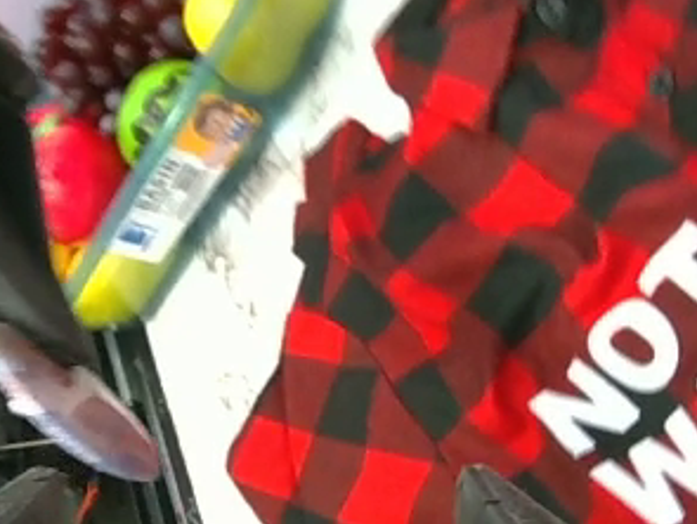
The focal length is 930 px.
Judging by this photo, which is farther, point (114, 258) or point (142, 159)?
point (114, 258)

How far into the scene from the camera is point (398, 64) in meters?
0.495

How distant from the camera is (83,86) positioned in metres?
0.642

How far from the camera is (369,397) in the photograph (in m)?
0.446

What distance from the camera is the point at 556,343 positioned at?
1.294ft

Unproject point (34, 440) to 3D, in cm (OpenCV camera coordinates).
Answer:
(-21.4, 12.1, 61.0)

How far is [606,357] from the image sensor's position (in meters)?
0.376

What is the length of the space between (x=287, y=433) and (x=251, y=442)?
0.020 metres

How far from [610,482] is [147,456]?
0.235 meters

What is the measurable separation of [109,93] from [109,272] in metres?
0.125

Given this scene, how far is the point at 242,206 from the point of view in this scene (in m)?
0.615

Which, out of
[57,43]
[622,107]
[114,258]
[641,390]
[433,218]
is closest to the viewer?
[641,390]

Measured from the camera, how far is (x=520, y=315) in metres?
0.406

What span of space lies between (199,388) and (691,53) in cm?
36.3

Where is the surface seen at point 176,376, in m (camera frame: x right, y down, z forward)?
(-0.118, 0.079, 0.625)

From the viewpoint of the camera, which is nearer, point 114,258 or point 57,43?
point 114,258

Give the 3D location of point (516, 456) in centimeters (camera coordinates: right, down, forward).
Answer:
(7.2, 8.4, 39.8)

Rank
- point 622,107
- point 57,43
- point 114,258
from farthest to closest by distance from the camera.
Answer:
point 57,43
point 114,258
point 622,107

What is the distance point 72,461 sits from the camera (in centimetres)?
63.3

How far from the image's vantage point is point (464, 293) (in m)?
0.420

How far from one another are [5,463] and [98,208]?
181 millimetres

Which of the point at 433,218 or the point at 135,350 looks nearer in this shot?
the point at 433,218

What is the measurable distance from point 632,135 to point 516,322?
3.52 inches
